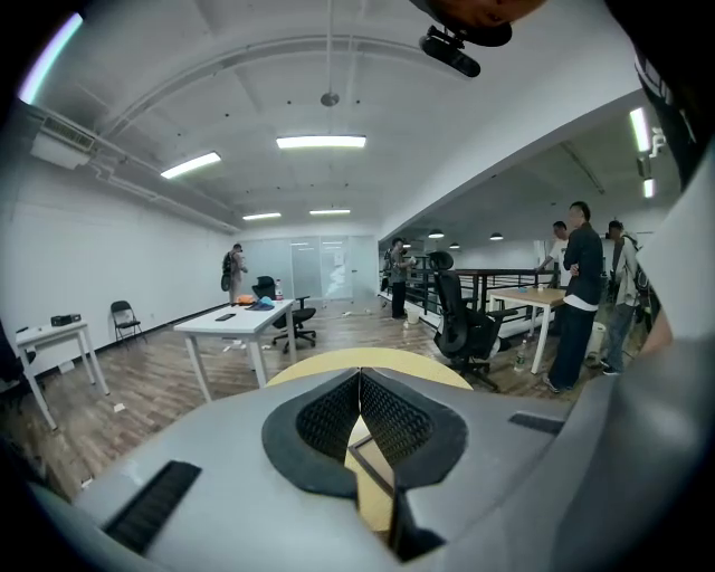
- From where the camera is, is pixel [453, 331] the more distant one compared to pixel [332, 202]? Yes or no?
- No
- From where the camera is, is pixel [402, 201] the more distant one compared to pixel [498, 316]? Yes or no?
- Yes
- From where the camera is, is pixel [377, 362] the more distant one compared to pixel [371, 330]? Yes or no?
- No
- Report the depth value at pixel [404, 199]. Reply in plain English.
- Depth: 3.75 m.
- Let me check the distance from pixel [377, 362] to pixel [453, 331]. Reply in plain English.
- roughly 0.97 m
- Judging from the image, how far is pixel [332, 202] from pixel [498, 316]? Reply in plain English.
- Approximately 6.09 m.
- What is the distance between pixel [402, 201] and pixel [404, 199], measured point to point? Reply in plain English.
- I get 0.16 m.
